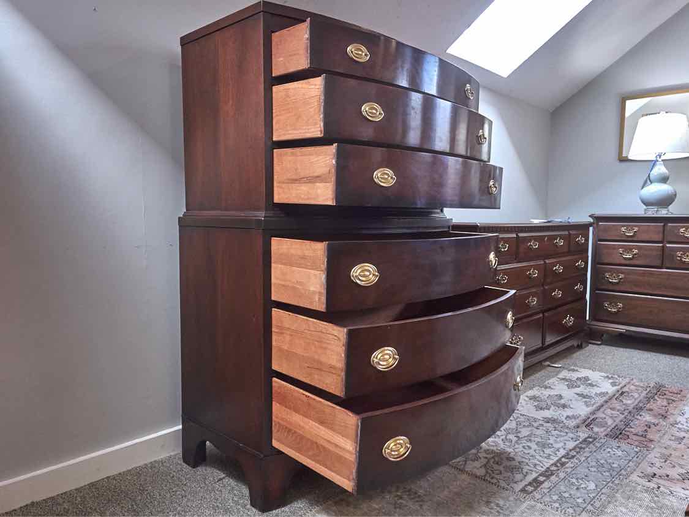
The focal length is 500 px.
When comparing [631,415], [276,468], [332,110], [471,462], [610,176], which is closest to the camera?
[332,110]

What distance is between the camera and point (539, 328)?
7.64 ft

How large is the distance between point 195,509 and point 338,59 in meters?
1.08

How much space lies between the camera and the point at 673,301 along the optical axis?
2.62 metres

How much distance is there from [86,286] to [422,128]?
94cm

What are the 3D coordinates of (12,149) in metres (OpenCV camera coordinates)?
(-0.76, -0.25, 1.15)

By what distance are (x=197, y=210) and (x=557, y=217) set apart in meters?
2.95

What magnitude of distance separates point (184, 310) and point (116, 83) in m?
0.63

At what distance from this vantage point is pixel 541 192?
352 cm

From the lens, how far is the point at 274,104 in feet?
3.54

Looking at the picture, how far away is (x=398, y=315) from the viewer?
137 centimetres

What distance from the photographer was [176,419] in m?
1.51

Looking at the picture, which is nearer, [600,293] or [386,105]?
[386,105]

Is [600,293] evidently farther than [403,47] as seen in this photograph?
Yes

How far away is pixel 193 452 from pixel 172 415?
16 cm

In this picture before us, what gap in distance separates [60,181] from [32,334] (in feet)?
1.25

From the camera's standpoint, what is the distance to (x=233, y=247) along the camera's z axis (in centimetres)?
118

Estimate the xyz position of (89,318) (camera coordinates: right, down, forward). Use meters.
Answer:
(-0.67, 0.16, 1.31)

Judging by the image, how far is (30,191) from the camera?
1.18m

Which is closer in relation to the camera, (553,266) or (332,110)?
(332,110)

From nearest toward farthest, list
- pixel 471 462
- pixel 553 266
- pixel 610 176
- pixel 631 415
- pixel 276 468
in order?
pixel 276 468, pixel 471 462, pixel 631 415, pixel 553 266, pixel 610 176

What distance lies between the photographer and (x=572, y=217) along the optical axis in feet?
11.5

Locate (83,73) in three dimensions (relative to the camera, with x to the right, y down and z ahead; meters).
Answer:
(-0.65, -0.46, 1.26)
